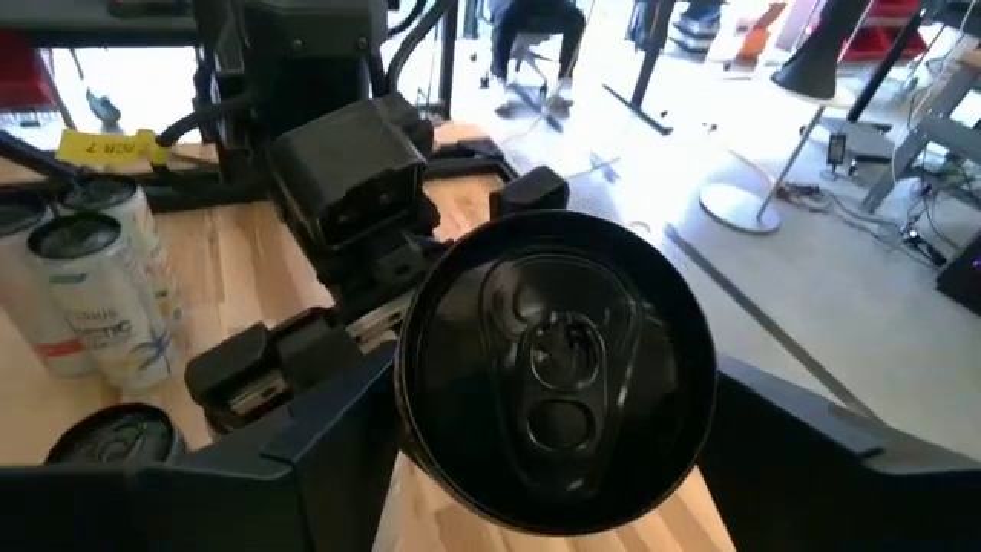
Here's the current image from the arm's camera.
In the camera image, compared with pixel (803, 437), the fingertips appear higher.
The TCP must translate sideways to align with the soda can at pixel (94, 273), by 299 mm left.
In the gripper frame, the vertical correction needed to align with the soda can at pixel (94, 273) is 66 mm down.
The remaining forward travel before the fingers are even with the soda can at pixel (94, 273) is 231 mm.
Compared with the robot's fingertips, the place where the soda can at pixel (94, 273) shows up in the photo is higher.
